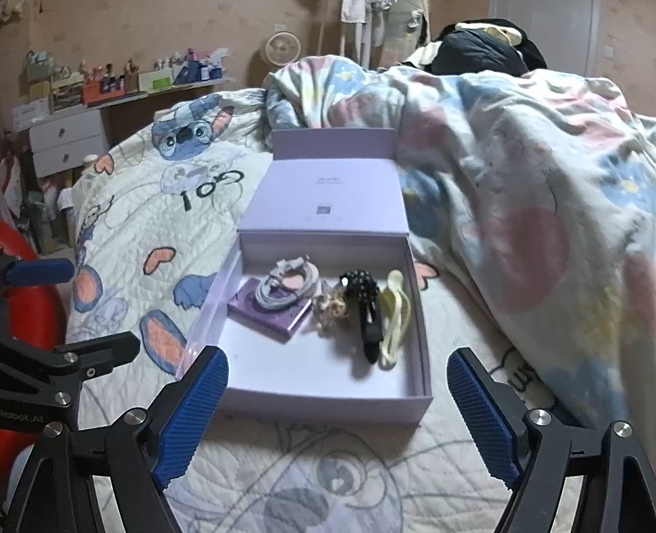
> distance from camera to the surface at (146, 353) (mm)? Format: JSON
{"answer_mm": 327}
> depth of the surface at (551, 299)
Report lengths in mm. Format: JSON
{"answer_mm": 267}
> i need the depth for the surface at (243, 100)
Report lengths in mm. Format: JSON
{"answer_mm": 817}
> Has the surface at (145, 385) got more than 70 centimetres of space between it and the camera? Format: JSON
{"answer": false}
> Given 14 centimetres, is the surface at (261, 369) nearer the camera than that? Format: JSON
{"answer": false}
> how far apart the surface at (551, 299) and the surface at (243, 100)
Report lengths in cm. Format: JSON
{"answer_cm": 88.5}
